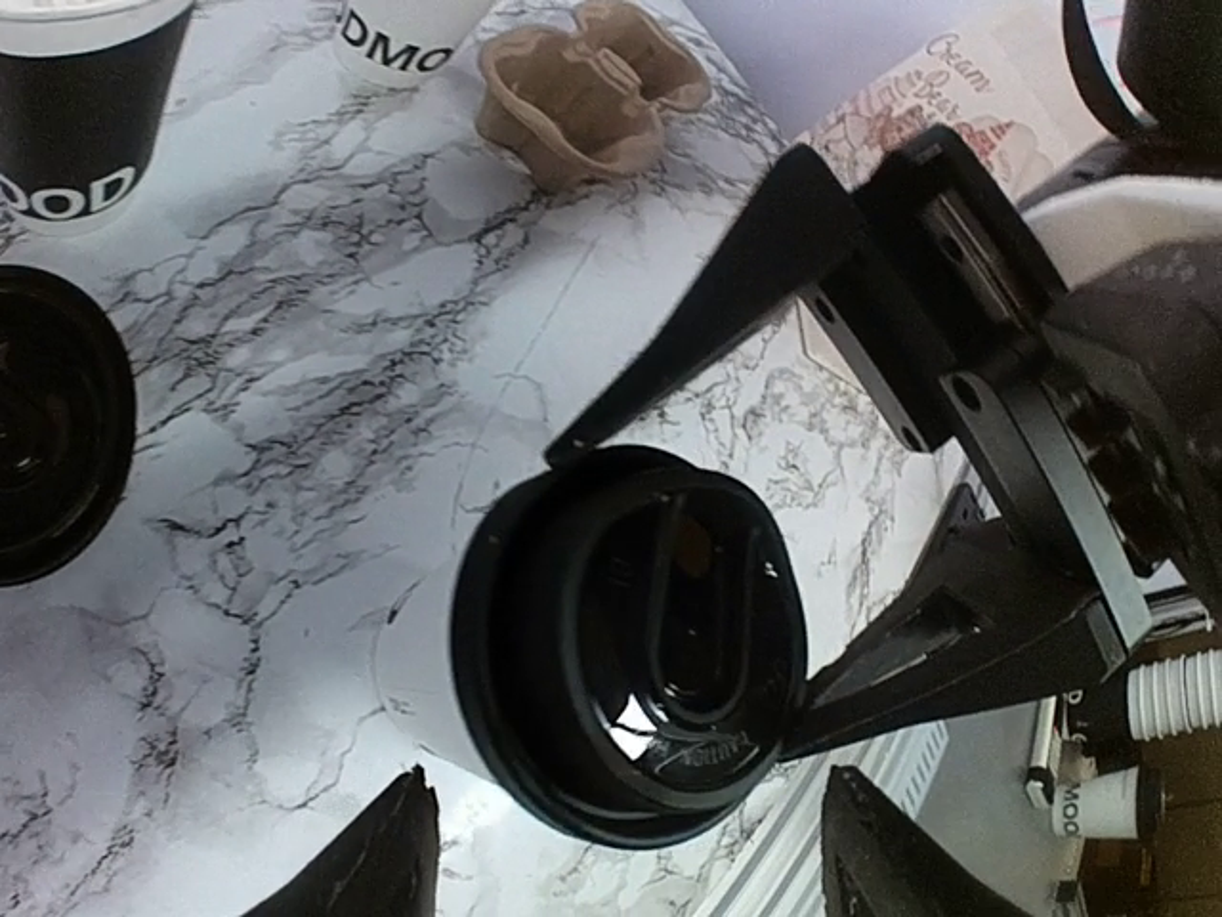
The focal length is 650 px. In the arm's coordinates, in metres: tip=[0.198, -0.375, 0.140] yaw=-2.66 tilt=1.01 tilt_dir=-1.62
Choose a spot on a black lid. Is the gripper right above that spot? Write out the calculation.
Black lid: pixel (65, 373)
Spot straight below the gripper: (568, 797)
Error right in the picture ≈ -0.122 m
Error up in the picture ≈ 0.095 m
Picture right, in the arm's axes = (cos(yaw), sin(yaw)) = (cos(-2.66), sin(-2.66)) = (-0.886, -0.463)
Picture up, in the arm's axes = (-sin(yaw), cos(yaw)) = (0.463, -0.886)
Move = error right · picture right + error up · picture up = -0.122 · (-0.886, -0.463) + 0.095 · (0.463, -0.886) = (0.152, -0.028) m
Target = tip + move = (0.198, -0.375) + (0.152, -0.028) = (0.350, -0.403) m
Distance to move = √(0.152² + (-0.028)²) = 0.155 m
Lined up (within 0.02 m)? 0.155 ≥ 0.02, so no
